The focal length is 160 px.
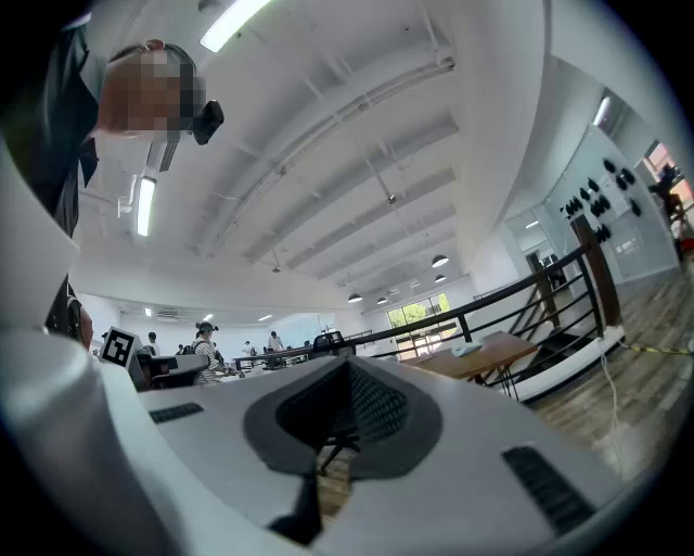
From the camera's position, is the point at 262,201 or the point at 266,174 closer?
the point at 266,174

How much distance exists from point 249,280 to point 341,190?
352.3cm

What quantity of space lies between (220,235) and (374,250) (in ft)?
14.778

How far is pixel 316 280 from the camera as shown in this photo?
635.8cm

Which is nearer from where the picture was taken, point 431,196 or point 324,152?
point 324,152

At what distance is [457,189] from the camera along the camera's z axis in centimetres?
355.3

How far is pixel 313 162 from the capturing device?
2396 millimetres

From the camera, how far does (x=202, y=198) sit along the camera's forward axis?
2.108 meters

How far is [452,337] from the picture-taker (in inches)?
51.09

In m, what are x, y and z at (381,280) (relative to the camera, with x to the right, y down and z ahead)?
(1.519, 0.264, 7.039)

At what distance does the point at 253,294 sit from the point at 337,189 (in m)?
3.653

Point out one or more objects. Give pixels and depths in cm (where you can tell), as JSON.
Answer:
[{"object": "pouch", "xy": [468, 350], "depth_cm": 84.8}, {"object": "distant table", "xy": [492, 354]}]

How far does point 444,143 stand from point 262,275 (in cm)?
563.2

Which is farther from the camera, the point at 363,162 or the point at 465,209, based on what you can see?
the point at 465,209

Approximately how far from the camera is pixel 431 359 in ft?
3.365

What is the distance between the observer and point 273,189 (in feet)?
8.560

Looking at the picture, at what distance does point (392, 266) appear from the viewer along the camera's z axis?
21.763 feet

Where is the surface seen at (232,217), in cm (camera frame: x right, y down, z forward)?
(-207.6, -103.8, 253.8)
